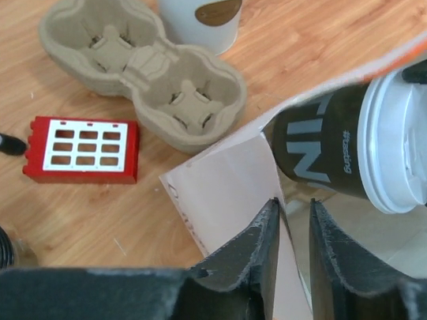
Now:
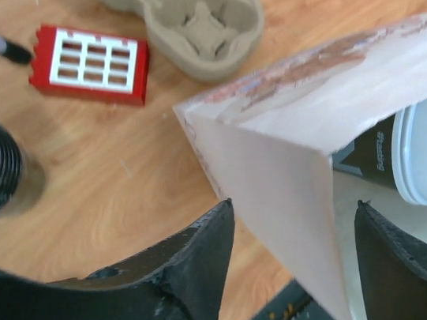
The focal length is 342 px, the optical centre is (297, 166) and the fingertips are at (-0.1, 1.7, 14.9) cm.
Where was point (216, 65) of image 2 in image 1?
[203, 138]
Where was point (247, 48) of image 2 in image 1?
[232, 119]
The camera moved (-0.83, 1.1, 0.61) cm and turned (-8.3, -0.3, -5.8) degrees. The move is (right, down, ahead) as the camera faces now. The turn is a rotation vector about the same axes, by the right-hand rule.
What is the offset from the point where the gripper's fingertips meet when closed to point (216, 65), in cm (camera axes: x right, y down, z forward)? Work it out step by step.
In image 1: (203, 138)
Lens distortion: small, but the parallax is too slight for a reliable depth
Depth ≈ 33.4 cm
Right of the camera = (x − centre x) × depth ÷ focal length = (216 − 297) × 33.4 ÷ 342 = -7.9 cm
Down from the camera = (y − centre y) × depth ÷ focal length = (65 − 166) × 33.4 ÷ 342 = -9.9 cm
From the fingertips = (right, down, depth) − fingertips = (-7.9, -9.9, 33.4) − (-0.1, 1.7, 14.9) = (-7.8, -11.6, 18.5) cm
Would the fingertips close on that exact spot? no
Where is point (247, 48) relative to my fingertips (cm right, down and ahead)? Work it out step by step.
In image 1: (232, 119)
Lens distortion: small
Corrected for the turn = (232, 119) rotated by (8.3, 0.3, 5.8) degrees = (240, 61)
Parallax in y = 61 − 48 = 13 px
Pixels from centre = 61 − 166 = -105 px
Depth = (focal length × move down − pixels from centre × move ahead) ÷ parallax = (342 × 1.1 − (-105) × 0.61) ÷ 13 = (376.2 − (-64.05)) ÷ 13 = 440.25 ÷ 13 = 33.9 cm
Right of the camera = (x − centre x) × depth ÷ focal length = (247 − 297) × 33.9 ÷ 342 = -5.0 cm
Down from the camera = (y − centre y) × depth ÷ focal length = (48 − 166) × 33.9 ÷ 342 = -11.7 cm
From the fingertips = (right, down, depth) − fingertips = (-5.0, -11.7, 33.9) − (-0.1, 1.7, 14.9) = (-4.9, -13.4, 19.0) cm
Would the fingertips close on that exact spot? no
